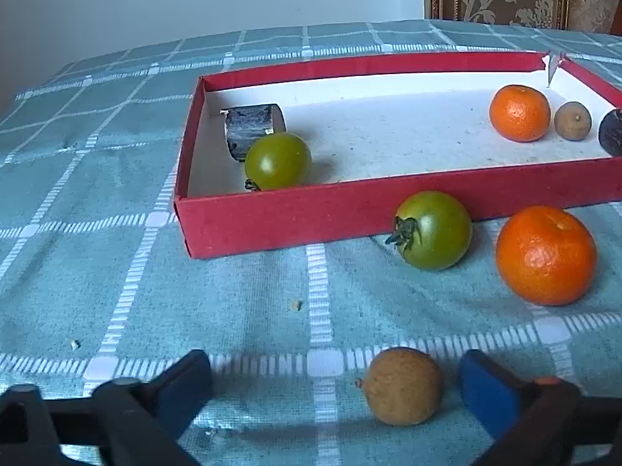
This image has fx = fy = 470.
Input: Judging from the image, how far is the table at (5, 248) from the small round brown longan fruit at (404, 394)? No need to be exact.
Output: approximately 25 cm
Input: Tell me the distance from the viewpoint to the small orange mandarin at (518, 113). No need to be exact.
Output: approximately 29 cm
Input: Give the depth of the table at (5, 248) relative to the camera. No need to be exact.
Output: approximately 23 cm
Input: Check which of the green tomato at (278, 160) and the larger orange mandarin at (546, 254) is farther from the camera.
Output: the green tomato
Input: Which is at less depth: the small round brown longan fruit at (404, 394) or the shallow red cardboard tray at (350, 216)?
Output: the small round brown longan fruit
